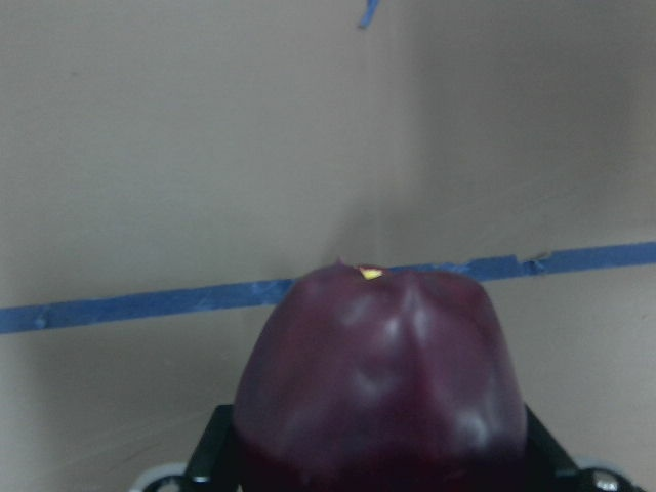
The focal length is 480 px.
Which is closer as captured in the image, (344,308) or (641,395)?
(344,308)

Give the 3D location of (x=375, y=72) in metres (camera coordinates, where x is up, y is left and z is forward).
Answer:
(0.068, -0.017, 0.185)

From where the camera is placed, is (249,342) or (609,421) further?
(609,421)

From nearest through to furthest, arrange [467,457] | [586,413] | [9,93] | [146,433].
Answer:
[467,457] → [9,93] → [146,433] → [586,413]

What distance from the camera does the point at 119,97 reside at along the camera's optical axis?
0.578ft

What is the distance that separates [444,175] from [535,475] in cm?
11.3

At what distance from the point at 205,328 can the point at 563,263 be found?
0.15 metres

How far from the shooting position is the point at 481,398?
0.529 feet

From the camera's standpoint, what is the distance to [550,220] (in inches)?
7.92

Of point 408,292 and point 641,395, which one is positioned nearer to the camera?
point 408,292

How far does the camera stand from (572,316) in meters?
0.21

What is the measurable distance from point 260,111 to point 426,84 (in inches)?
2.60

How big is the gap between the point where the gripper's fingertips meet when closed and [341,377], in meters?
0.02

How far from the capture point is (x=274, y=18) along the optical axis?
17.8 centimetres

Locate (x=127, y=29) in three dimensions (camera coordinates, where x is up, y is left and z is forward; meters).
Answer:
(0.080, 0.074, 0.173)

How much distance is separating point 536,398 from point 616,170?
0.10 meters

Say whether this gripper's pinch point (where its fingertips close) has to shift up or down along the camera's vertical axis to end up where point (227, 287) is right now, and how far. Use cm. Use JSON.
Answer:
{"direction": "up", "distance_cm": 4.2}

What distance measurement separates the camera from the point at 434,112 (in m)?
0.19

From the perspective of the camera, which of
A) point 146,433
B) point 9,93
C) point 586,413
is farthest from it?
point 586,413

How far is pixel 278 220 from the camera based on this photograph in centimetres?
18.8

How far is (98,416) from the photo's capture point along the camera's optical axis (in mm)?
190

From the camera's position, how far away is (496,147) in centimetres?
19.4

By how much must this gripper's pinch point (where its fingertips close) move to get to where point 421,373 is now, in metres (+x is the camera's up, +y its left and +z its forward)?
(0.015, -0.018, -0.001)

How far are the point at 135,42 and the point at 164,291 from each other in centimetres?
9.4

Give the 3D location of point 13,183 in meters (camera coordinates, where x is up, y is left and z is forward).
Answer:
(0.024, 0.118, 0.176)

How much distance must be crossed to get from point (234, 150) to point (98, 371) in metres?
0.10

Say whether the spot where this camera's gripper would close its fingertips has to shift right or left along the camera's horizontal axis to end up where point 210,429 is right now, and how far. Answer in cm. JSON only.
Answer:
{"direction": "left", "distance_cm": 4.6}
